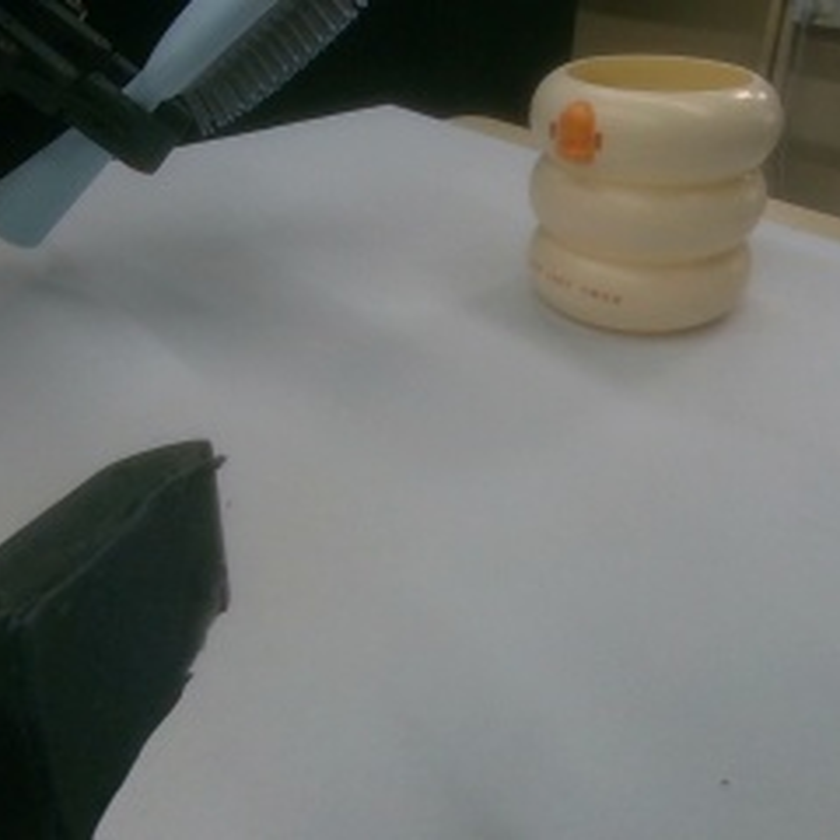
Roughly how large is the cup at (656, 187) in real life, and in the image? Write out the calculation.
True size ≈ 12.4 cm
Edges: (656, 57), (656, 330)
Apparent size = 330 - 57 = 273 px
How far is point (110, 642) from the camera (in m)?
0.066
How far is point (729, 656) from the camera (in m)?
0.195
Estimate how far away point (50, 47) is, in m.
0.305
